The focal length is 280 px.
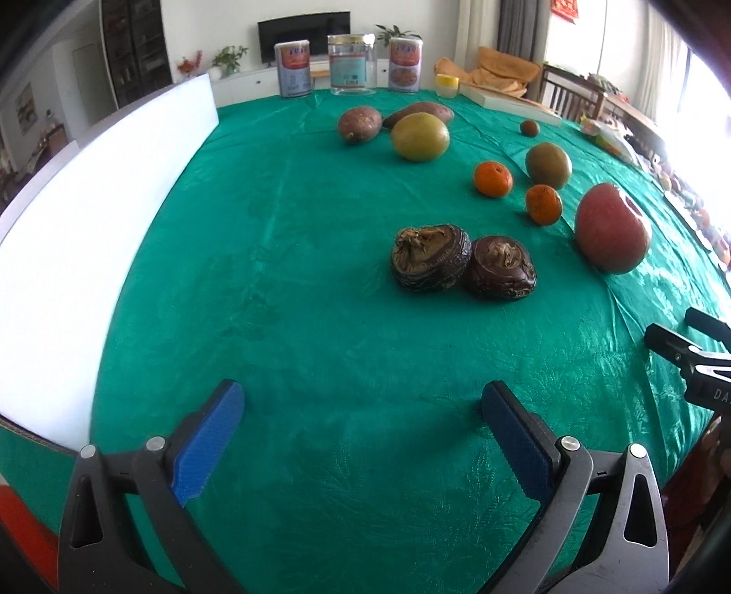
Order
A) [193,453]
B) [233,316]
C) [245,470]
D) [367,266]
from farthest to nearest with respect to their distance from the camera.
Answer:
[367,266] → [233,316] → [245,470] → [193,453]

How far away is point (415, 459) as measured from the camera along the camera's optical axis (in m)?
0.10

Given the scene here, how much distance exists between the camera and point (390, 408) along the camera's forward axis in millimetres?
109

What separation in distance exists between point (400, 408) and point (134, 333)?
0.509ft

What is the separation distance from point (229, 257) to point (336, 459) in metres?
0.13

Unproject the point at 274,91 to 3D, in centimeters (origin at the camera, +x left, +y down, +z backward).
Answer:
(83.1, -201.4, -205.0)

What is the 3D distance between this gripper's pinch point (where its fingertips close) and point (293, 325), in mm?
41

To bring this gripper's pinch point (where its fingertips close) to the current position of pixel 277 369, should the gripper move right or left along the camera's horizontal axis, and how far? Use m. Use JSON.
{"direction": "left", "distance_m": 0.038}

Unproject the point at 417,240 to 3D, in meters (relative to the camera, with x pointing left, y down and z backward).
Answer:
(-0.027, -0.030, -0.131)

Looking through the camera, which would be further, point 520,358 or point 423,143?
point 423,143

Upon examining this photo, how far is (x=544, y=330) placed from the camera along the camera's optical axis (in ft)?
0.42

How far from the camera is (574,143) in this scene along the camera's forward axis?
355 mm

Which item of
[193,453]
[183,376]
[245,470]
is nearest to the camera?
[193,453]

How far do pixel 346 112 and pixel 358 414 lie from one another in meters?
0.27

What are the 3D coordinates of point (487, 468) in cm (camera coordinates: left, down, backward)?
(-5.1, 6.7, -9.2)

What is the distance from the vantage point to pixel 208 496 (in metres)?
0.08

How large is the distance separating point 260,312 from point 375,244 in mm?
78

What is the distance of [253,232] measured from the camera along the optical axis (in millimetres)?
175

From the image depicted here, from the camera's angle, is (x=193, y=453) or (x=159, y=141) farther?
(x=159, y=141)

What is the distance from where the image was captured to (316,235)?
17.2cm

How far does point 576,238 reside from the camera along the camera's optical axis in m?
0.17

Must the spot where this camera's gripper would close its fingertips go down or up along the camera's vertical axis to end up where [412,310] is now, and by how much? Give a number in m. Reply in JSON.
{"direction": "up", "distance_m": 0.031}

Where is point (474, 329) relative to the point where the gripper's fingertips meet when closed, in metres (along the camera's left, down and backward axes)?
(-0.056, -0.022, 0.000)

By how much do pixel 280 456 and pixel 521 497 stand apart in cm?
10.1

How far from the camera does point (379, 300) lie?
142 mm

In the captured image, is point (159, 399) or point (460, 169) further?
point (460, 169)

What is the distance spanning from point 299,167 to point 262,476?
0.23 m
